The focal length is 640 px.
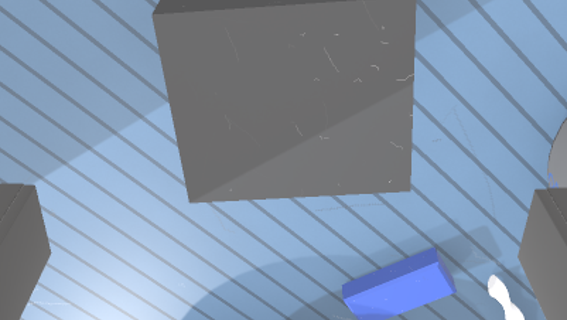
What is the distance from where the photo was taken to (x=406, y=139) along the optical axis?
6.15 inches

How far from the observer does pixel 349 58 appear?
0.145 metres

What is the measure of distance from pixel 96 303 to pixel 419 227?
0.501ft

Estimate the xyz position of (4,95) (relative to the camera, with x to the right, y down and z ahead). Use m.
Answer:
(-0.105, -0.024, 0.243)

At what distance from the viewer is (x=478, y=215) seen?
0.880 feet

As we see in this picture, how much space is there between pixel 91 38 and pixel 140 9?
22 mm

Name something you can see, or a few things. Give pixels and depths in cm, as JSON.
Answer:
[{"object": "block", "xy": [290, 60], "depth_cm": 14.6}]

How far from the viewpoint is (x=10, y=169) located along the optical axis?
0.857ft

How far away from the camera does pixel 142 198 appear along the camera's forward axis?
0.878ft

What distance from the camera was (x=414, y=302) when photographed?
0.280 metres

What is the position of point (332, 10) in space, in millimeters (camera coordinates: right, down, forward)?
(11, -32, 139)

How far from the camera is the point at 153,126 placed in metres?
0.249

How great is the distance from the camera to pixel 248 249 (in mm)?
281
